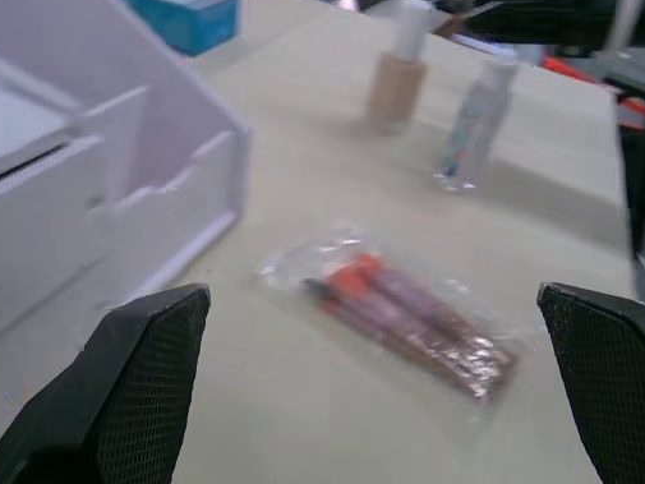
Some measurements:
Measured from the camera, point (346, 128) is 17.5 in away.
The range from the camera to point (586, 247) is 14.4 in.
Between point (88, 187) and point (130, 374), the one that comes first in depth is point (130, 374).
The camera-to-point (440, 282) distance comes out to 12.2 in.
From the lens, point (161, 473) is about 2.9 in away.
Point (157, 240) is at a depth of 9.9 in.
